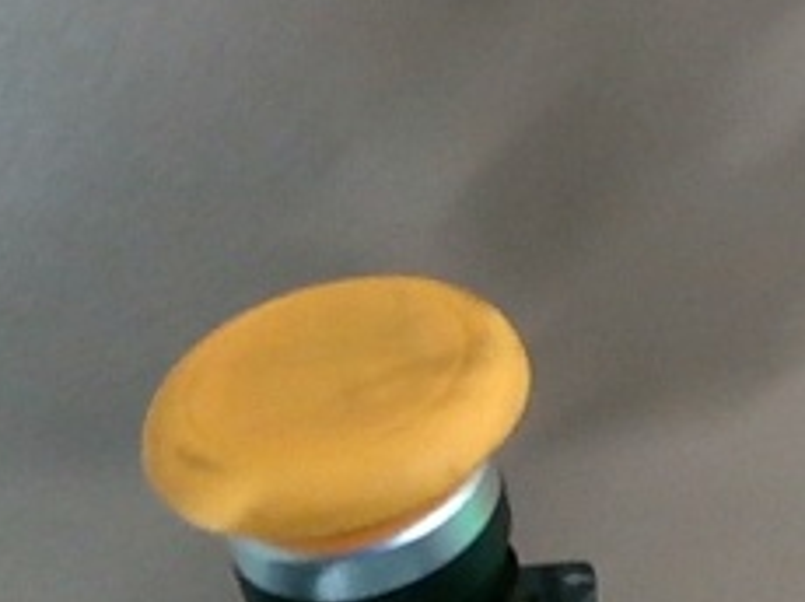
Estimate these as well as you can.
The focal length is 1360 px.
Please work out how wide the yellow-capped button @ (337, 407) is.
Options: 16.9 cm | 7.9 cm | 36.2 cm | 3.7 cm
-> 3.7 cm
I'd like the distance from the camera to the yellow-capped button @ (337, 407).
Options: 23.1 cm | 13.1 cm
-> 13.1 cm
